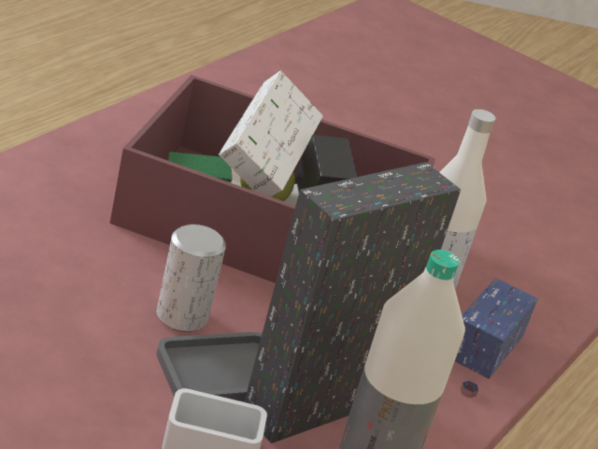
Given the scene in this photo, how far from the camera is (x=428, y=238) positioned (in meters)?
1.519

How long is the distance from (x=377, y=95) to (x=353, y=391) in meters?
0.872

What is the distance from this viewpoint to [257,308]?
69.59 inches

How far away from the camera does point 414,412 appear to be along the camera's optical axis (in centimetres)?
142.9

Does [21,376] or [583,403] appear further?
[583,403]

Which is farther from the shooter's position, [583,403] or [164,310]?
[583,403]

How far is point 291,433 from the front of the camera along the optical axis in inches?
61.76

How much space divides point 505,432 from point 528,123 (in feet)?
2.773

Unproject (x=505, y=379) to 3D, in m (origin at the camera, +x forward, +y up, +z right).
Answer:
(1.759, -0.199, 0.267)

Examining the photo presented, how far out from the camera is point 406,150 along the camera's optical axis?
6.440 ft

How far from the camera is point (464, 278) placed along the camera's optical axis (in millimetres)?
1938

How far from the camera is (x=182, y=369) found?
1.625 m

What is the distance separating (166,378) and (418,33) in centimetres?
122.4

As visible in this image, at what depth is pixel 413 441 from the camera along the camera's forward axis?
1.457m

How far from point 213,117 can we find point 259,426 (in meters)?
0.648

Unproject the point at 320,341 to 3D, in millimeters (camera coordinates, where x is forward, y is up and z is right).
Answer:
(1500, -129, 23)

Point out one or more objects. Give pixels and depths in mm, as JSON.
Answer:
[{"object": "nut", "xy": [469, 389], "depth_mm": 1706}, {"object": "box", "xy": [493, 326], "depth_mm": 1737}]

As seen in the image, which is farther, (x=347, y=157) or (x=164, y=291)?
(x=347, y=157)
